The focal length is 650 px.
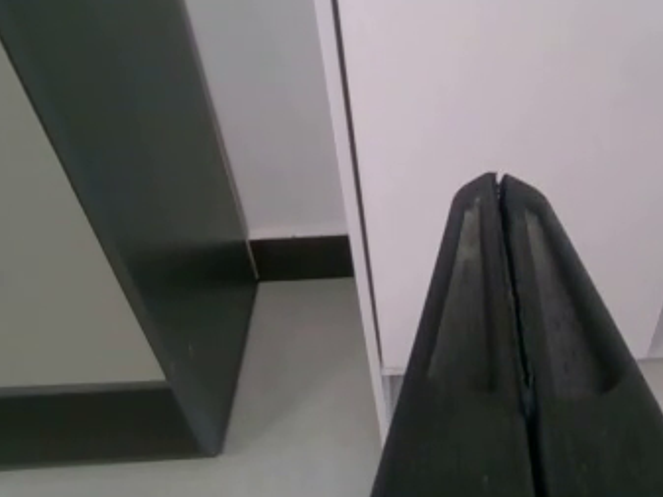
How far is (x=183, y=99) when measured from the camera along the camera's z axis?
0.626 meters

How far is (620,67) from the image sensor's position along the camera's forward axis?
1.146 feet

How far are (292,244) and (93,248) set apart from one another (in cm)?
34.7

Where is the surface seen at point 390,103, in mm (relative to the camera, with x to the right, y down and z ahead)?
(36, -87, 383)

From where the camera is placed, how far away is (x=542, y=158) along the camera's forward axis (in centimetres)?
39.7

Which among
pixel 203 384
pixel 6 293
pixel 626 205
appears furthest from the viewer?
pixel 203 384

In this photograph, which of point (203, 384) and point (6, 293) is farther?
point (203, 384)

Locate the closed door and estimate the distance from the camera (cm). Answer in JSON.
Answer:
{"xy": [549, 38], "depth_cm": 34.3}

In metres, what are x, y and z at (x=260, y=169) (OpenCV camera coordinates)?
(-0.076, -0.089, 0.750)

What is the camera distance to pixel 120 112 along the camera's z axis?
50.2cm

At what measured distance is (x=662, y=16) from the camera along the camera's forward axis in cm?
32.6

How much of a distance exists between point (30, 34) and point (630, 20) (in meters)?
0.341

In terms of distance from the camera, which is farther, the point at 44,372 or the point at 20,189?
the point at 44,372

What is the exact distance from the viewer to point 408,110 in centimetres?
38.6

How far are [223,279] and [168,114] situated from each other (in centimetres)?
20.1

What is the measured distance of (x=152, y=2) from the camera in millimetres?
564

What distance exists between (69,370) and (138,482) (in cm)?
15.9

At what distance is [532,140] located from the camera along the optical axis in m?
0.390
